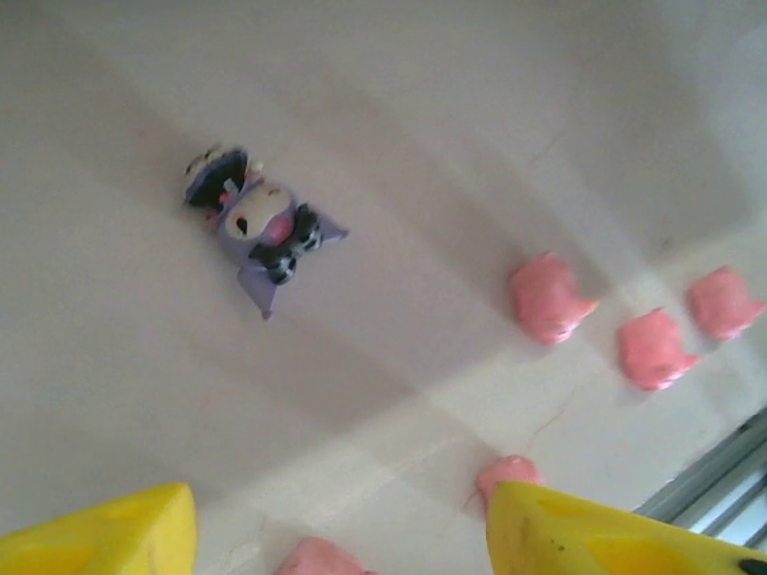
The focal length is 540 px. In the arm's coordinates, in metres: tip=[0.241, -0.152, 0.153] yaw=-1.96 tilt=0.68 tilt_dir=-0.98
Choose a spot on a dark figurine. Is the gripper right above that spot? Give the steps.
Dark figurine: at (258, 229)
Going straight down, the gripper lands at: (202, 427)
Offset right in the image ≈ 0.014 m
Offset up in the image ≈ 0.076 m
Image right, in the arm's axes = (cos(yaw), sin(yaw)) = (cos(-1.96), sin(-1.96)) = (-0.379, -0.925)
Image up, in the arm's axes = (-sin(yaw), cos(yaw)) = (0.925, -0.379)
Move = offset right · image right + offset up · image up = 0.014 · (-0.379, -0.925) + 0.076 · (0.925, -0.379) = (0.065, -0.042) m
Goal = tip + move = (0.241, -0.152) + (0.065, -0.042) = (0.306, -0.194) m
Length of the move = √(0.065² + (-0.042)²) = 0.077 m
Lined up (within 0.02 m)? 0.077 ≥ 0.02, so no
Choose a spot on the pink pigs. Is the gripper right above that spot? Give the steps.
Pink pigs: at (550, 296)
Going straight down, the gripper lands at: (202, 427)
Offset right in the image ≈ 0.170 m
Offset up in the image ≈ 0.059 m
Image right, in the arm's axes = (cos(yaw), sin(yaw)) = (cos(-1.96), sin(-1.96)) = (-0.379, -0.925)
Image up, in the arm's axes = (-sin(yaw), cos(yaw)) = (0.925, -0.379)
Move = offset right · image right + offset up · image up = 0.170 · (-0.379, -0.925) + 0.059 · (0.925, -0.379) = (-0.010, -0.180) m
Goal = tip + move = (0.241, -0.152) + (-0.010, -0.180) = (0.231, -0.332) m
Length of the move = √((-0.010)² + (-0.180)²) = 0.180 m
Lined up (within 0.02 m)? 0.180 ≥ 0.02, so no
